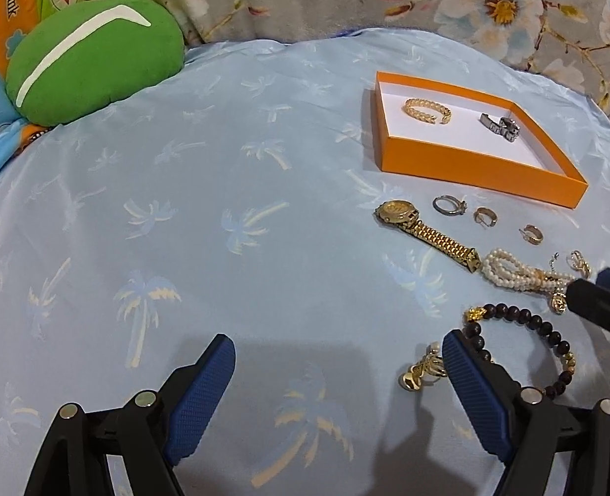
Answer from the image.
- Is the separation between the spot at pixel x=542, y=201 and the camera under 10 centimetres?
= no
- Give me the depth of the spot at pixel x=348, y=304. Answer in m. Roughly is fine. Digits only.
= 0.15
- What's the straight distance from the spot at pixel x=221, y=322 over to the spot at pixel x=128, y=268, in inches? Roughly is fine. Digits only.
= 3
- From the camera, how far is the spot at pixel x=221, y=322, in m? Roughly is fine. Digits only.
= 0.14
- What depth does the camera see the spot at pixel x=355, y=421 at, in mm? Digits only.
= 109
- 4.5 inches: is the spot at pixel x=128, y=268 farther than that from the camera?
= yes
